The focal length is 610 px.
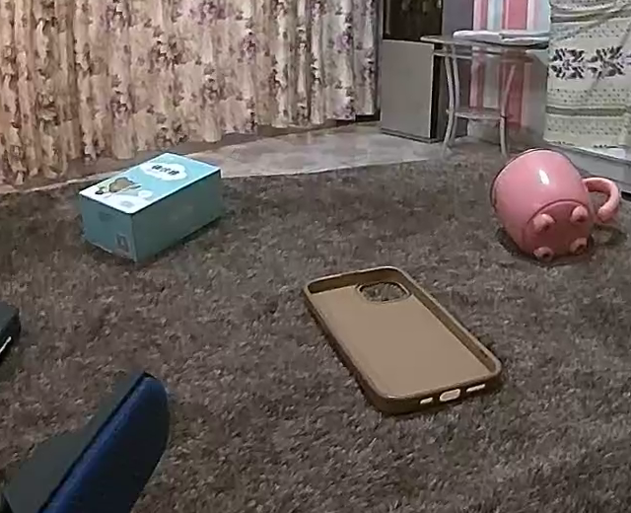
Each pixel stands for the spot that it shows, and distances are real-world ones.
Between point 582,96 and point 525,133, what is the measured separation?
60.9 cm

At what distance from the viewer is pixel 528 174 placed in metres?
0.47

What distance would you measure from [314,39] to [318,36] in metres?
0.04

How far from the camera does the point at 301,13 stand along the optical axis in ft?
9.48

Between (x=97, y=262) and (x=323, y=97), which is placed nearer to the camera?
(x=97, y=262)

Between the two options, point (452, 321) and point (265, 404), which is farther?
point (452, 321)

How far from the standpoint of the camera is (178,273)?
1.518 feet

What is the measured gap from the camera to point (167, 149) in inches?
109.33

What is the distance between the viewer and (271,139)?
119.75 inches

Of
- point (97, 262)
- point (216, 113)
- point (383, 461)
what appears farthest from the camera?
point (216, 113)

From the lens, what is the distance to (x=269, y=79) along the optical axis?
9.668 ft

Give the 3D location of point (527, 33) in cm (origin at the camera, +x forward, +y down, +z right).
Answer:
(261.5, -105.5, 98.5)

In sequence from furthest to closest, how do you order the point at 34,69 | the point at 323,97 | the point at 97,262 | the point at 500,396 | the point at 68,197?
the point at 323,97 → the point at 34,69 → the point at 68,197 → the point at 97,262 → the point at 500,396

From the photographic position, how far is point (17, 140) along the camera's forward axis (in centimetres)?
226.1

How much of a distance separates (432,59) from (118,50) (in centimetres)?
149.5

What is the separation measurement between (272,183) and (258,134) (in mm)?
2487

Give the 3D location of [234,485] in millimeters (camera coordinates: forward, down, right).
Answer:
(263, 104, -39)

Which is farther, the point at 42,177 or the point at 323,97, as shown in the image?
the point at 323,97

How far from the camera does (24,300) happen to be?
0.42 meters

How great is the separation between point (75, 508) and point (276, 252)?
1.361ft

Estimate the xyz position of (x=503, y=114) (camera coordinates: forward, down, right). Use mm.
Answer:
(2729, -668, 880)

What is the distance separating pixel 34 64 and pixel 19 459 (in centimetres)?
233.6

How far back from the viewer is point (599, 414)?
0.953 ft
